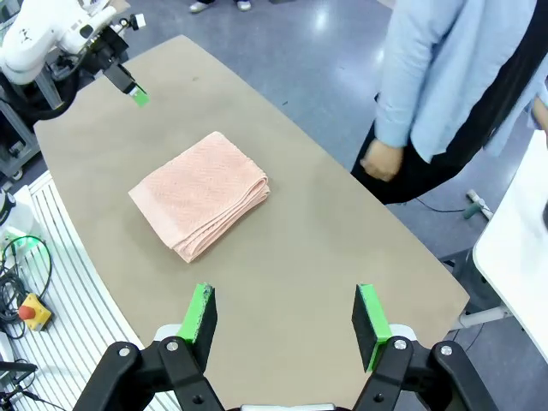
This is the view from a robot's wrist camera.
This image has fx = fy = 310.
From this photo, how wide is the towel near column 201, row 195?
My estimate is 249 millimeters.

Please give distance of the towel near column 201, row 195 from the red button near column 30, row 312.
The distance is about 562 millimeters.

